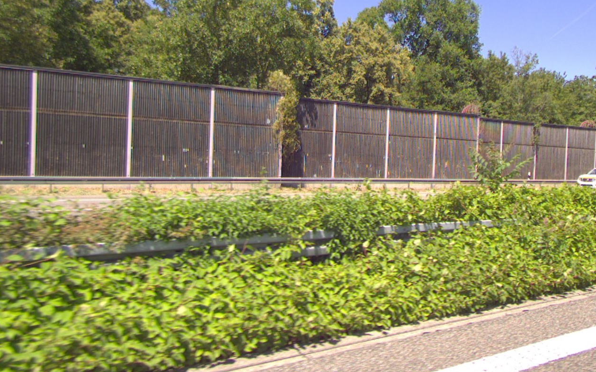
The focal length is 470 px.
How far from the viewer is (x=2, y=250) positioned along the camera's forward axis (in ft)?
13.1

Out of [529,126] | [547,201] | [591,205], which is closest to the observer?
[547,201]

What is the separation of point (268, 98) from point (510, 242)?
21404 millimetres

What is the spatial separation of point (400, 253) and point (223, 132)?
67.6ft

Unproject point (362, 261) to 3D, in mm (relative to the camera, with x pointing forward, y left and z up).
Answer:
(5090, -716, -795)

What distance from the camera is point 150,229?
4.64m

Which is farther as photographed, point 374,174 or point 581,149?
point 581,149

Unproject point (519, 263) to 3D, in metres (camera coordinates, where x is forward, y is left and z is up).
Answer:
(5.66, -2.76, -0.93)

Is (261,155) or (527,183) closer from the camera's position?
(527,183)

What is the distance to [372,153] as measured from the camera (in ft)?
102

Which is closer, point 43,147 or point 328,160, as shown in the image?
point 43,147

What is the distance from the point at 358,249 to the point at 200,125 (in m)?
20.6

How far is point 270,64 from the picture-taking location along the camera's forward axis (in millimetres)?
32959

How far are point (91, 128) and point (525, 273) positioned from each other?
21973 mm

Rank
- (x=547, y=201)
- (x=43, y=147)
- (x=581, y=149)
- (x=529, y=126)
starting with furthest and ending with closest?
(x=581, y=149) > (x=529, y=126) > (x=43, y=147) > (x=547, y=201)

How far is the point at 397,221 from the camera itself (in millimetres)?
6001

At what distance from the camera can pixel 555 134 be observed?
39.7 meters

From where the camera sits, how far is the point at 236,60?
1065 inches

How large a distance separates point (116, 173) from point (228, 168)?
554cm

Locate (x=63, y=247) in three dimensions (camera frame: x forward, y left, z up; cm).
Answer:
(430, 205, -52)

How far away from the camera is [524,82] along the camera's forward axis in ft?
132

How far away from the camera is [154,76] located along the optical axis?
23966mm

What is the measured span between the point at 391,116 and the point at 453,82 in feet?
73.4
